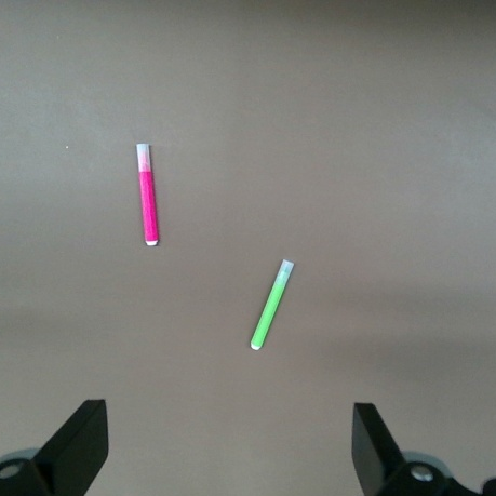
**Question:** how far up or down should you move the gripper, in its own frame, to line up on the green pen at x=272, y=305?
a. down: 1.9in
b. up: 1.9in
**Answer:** a. down: 1.9in

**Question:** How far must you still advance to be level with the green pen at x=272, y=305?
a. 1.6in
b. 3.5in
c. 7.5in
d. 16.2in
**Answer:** d. 16.2in

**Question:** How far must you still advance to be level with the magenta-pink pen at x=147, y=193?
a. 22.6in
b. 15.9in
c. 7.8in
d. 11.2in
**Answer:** b. 15.9in

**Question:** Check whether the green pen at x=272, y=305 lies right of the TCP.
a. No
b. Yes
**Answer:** b. Yes

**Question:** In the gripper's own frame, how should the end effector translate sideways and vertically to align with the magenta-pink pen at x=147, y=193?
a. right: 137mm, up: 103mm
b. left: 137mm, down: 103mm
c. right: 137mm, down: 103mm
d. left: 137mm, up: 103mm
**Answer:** d. left: 137mm, up: 103mm

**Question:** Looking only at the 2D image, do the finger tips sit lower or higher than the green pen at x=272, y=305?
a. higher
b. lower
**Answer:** b. lower

